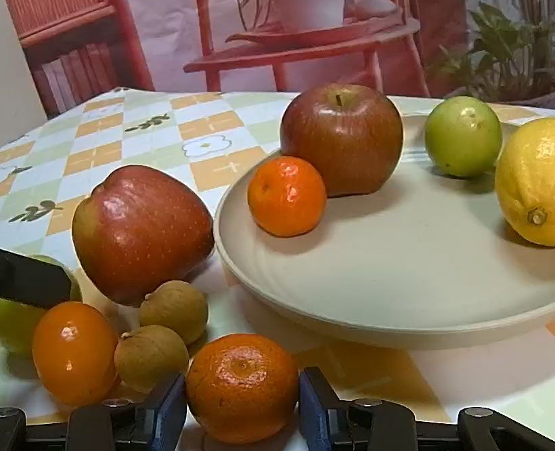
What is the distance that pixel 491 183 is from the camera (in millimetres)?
264

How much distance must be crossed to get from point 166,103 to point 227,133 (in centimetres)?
16.0

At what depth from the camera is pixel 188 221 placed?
218 mm

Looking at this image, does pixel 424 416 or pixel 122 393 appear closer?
pixel 424 416

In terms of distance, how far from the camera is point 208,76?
0.900 metres

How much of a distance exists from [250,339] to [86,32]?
2.722 feet

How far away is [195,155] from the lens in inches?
15.38

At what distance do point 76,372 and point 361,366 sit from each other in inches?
4.11

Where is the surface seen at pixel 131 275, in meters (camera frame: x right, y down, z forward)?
(-0.060, 0.020, 0.203)

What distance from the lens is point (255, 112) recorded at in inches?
18.05

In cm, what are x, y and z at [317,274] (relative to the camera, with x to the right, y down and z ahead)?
(1.8, 2.2, 22.6)

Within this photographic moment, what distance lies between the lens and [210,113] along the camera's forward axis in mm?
483

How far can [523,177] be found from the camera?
0.192 m

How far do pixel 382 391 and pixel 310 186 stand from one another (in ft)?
0.353

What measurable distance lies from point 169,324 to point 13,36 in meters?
1.128

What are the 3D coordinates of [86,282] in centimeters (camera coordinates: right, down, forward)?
(-10.4, 3.0, 26.1)

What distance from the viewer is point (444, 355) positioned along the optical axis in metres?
0.175

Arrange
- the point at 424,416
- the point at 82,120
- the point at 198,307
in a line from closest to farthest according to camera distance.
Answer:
the point at 424,416 → the point at 198,307 → the point at 82,120

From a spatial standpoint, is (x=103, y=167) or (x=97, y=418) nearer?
(x=97, y=418)

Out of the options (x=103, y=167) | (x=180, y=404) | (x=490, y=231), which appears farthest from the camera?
(x=103, y=167)

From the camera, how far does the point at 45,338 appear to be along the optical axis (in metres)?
0.173

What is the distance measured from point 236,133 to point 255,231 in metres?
0.186

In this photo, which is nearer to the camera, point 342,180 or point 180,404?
point 180,404
